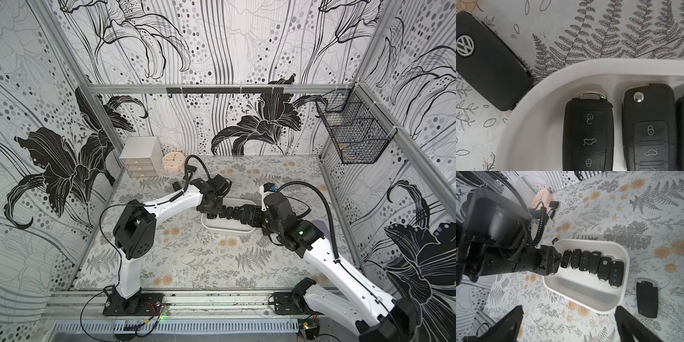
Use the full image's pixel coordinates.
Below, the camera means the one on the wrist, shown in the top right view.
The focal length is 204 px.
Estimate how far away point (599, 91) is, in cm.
14.5
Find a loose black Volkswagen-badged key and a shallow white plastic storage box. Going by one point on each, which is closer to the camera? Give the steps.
Loose black Volkswagen-badged key: at (484, 63), depth ≈ 13.1 cm
Shallow white plastic storage box: at (507, 154), depth ≈ 8.6 cm
Compare the depths: 8.6 < 13.1
Closer: shallow white plastic storage box
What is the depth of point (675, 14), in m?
0.14
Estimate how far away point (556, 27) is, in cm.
14.3
